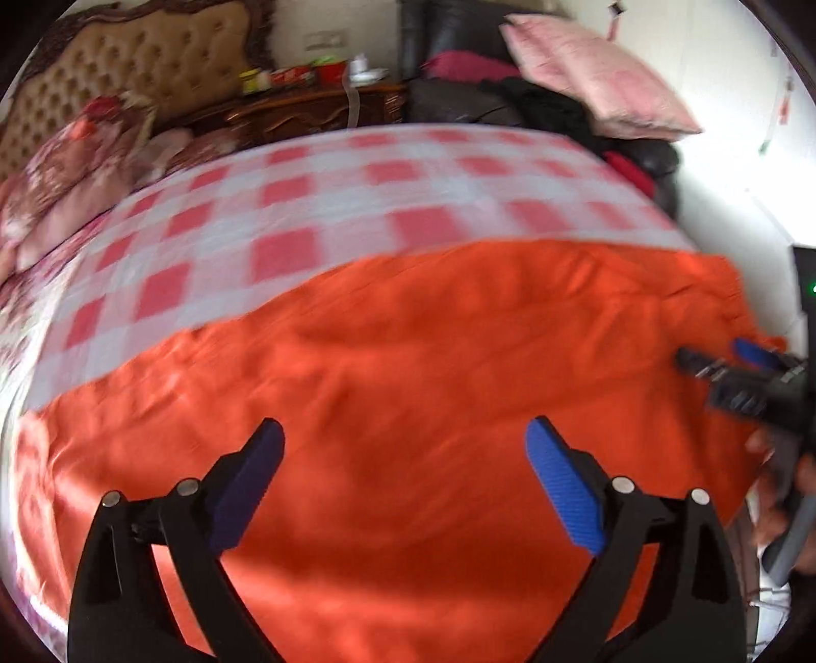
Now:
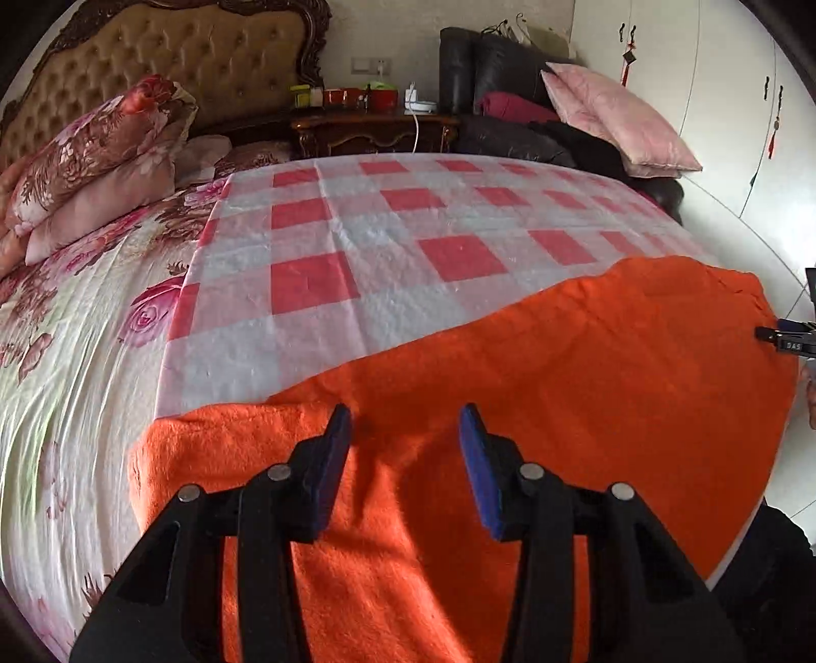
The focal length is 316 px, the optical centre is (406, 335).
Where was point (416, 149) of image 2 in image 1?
[353, 124]
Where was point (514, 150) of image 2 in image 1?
[439, 112]
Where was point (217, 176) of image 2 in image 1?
[164, 176]
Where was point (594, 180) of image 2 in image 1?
[507, 137]
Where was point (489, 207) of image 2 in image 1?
[257, 210]
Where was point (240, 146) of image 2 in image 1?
[201, 135]
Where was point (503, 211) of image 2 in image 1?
[267, 212]
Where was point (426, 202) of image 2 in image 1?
[200, 219]
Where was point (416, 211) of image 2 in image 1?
[183, 234]
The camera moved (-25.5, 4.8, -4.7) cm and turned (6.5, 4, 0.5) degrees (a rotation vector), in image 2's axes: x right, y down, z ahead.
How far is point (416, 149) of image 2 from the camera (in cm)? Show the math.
Match in image 1: (353, 124)
Lens distortion: too large to triangulate
Depth: about 94.2 cm
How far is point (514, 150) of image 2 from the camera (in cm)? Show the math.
Match in image 1: (439, 112)
Lens distortion: too large to triangulate
Depth: about 71.7 cm
